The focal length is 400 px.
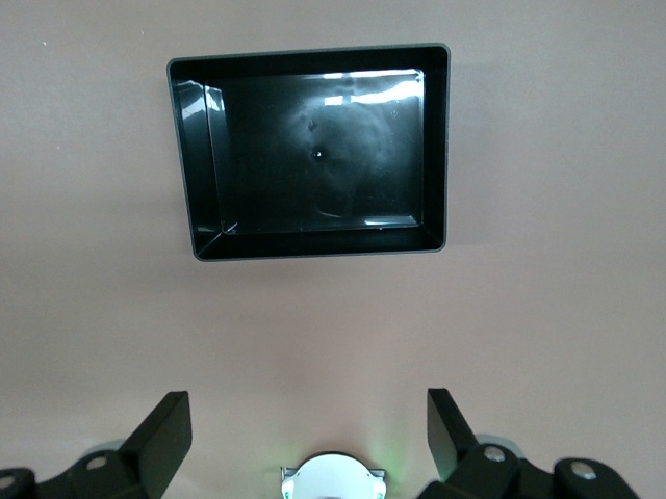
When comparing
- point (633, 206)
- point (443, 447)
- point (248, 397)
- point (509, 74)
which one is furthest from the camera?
point (248, 397)

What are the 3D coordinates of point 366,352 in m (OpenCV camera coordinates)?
(0.051, 0.169, 0.666)

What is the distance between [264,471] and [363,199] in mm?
539

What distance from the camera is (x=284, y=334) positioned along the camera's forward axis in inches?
26.05

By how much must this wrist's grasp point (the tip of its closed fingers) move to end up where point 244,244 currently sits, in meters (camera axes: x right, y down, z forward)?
(-0.122, -0.069, 0.421)

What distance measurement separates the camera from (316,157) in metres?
0.581

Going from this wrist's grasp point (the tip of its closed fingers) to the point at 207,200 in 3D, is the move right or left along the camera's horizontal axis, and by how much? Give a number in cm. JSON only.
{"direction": "left", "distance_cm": 17.0}

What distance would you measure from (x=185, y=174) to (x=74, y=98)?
22.7 centimetres

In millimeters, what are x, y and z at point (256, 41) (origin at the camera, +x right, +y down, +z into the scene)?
(-107, -283, 539)

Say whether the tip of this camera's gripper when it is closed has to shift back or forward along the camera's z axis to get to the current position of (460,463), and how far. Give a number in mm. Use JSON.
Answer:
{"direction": "back", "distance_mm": 58}

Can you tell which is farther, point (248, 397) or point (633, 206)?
point (248, 397)

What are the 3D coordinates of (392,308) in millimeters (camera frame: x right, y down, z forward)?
(91, 91, 643)

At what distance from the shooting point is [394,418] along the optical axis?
0.702 meters

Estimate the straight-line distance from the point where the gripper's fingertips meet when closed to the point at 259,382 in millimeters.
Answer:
563

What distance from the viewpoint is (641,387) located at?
2.188 feet

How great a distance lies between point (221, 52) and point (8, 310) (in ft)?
1.804

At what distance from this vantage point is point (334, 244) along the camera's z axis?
56.8cm

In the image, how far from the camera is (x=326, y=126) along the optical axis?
22.38 inches

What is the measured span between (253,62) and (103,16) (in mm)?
224

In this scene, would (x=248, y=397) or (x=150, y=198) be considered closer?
(x=150, y=198)

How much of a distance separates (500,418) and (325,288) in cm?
38.4

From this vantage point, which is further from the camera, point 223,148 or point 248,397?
point 248,397

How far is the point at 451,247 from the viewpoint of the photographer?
2.008 feet

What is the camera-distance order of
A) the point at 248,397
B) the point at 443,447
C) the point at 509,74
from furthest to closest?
the point at 248,397, the point at 509,74, the point at 443,447

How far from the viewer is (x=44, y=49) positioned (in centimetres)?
54.8

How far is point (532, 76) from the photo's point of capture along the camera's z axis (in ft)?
1.767

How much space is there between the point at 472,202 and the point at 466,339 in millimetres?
225
